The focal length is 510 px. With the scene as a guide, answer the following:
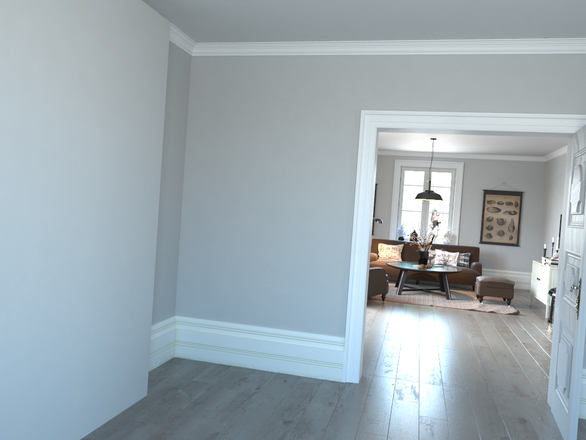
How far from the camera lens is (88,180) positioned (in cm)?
277

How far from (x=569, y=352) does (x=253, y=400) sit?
7.05 feet

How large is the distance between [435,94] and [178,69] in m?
2.11

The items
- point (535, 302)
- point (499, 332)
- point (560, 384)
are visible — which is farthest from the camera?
point (535, 302)

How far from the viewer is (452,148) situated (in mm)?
10040

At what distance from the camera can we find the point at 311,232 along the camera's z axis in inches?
166

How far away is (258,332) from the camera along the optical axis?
431 centimetres

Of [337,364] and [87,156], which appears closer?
[87,156]

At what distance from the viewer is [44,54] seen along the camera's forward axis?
2.39 metres

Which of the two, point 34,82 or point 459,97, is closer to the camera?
point 34,82

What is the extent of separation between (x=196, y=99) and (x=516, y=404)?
142 inches

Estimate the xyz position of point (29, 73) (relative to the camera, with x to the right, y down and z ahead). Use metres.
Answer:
(-1.20, -0.65, 2.31)

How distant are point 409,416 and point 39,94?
9.87ft

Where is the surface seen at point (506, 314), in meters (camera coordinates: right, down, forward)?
(3.16, 1.45, 7.53)

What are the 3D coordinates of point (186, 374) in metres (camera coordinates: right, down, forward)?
(-0.85, 1.26, 4.03)

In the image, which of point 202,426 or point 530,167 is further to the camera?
point 530,167

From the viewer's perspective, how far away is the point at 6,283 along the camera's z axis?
2.26 m

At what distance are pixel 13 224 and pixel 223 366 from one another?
245 cm

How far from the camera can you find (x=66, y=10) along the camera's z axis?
2512 millimetres

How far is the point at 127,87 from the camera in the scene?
3.07m

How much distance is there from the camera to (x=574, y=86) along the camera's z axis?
12.2 ft

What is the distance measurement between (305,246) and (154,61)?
1853mm

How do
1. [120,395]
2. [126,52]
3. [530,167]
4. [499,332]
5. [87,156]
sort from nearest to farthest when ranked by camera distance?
1. [87,156]
2. [126,52]
3. [120,395]
4. [499,332]
5. [530,167]
